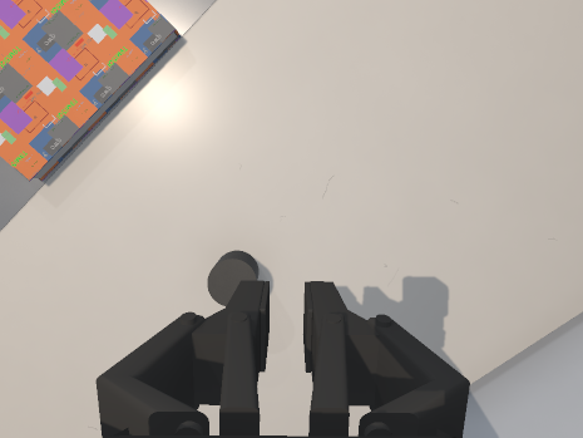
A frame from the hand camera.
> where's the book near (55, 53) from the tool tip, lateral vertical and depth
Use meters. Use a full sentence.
The hand-frame displacement from the fingertips to the book near (55, 53) is 0.180 m to the left, 0.134 m up and 0.142 m forward.
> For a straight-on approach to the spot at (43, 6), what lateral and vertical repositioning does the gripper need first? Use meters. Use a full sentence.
The end effector points straight at the spot at (43, 6) after shifting 0.188 m to the left and 0.169 m up.
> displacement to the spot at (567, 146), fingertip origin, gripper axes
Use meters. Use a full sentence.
In the tool frame, the spot at (567, 146) is offset from the fingertips by 0.256 m to the right, 0.063 m up and 0.165 m forward.
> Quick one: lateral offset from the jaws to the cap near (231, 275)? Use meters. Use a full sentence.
Measured sideways from the fingers, the position of the cap near (231, 275) is 0.044 m to the left.
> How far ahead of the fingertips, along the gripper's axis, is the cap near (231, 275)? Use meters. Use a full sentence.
Moving straight along its axis, the tool tip reaches the level of the cap near (231, 275) after 0.108 m.
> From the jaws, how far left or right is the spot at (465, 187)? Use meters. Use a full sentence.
The horizontal offset in the image from the tool tip to the spot at (465, 187) is 0.161 m to the right.
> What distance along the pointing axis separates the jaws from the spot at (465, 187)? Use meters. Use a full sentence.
Ignoring sideways offset, the spot at (465, 187) is ahead of the fingertips along the gripper's pointing direction by 0.156 m.
